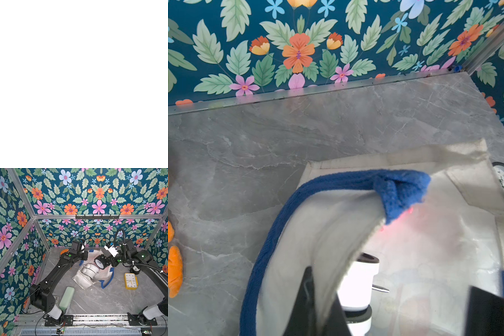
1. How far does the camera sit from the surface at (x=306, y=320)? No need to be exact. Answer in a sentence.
The surface at (x=306, y=320) sits about 59 mm away.
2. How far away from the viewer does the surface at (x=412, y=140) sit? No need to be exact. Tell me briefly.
489 mm from the camera.
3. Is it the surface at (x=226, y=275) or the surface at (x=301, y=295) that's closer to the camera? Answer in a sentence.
I'd say the surface at (x=301, y=295).
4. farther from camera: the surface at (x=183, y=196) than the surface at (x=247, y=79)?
no
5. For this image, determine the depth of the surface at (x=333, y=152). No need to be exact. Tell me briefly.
415 mm.
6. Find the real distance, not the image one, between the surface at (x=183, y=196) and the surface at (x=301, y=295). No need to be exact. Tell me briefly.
Roughly 346 mm.
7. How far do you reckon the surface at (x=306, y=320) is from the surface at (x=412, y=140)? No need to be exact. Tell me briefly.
487 mm
